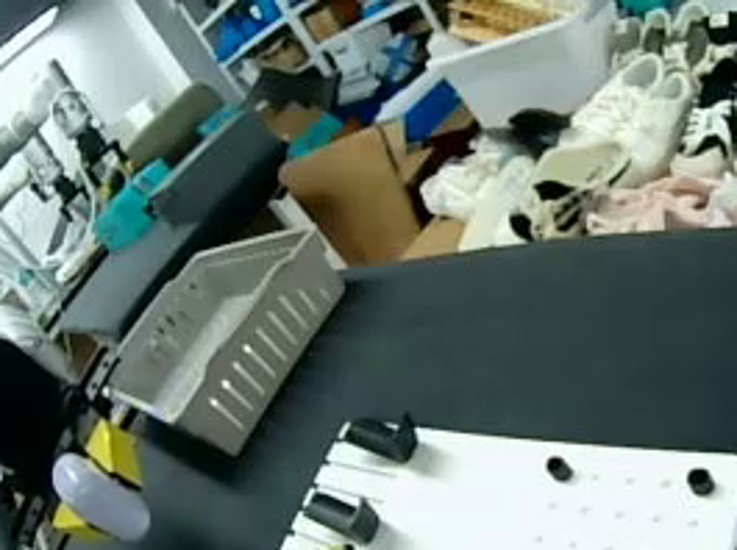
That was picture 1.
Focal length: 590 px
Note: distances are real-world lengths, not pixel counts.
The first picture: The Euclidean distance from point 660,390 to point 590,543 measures 102 mm.
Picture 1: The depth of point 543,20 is 1210 mm.
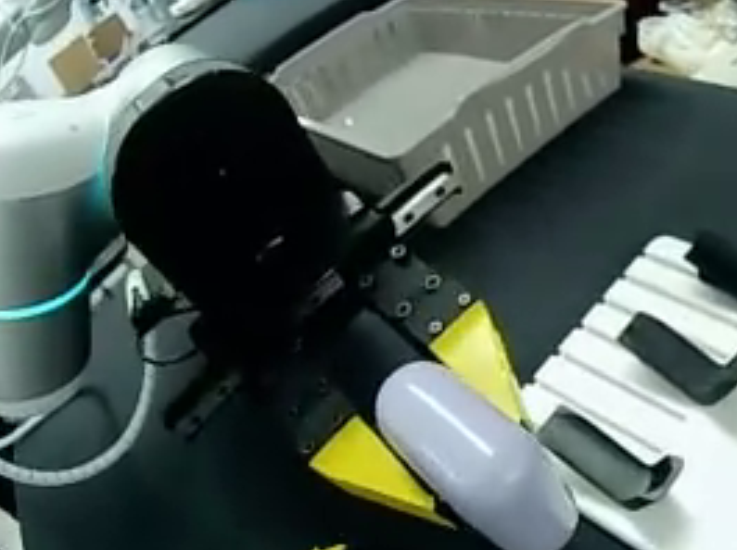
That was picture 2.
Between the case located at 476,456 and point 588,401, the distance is 170 mm.
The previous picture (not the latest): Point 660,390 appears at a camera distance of 297 mm.
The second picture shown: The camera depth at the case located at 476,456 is 115 mm.
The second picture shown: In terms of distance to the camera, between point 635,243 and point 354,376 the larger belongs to point 635,243.
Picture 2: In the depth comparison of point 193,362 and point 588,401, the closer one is point 588,401.
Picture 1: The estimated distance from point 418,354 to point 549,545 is 223 mm.
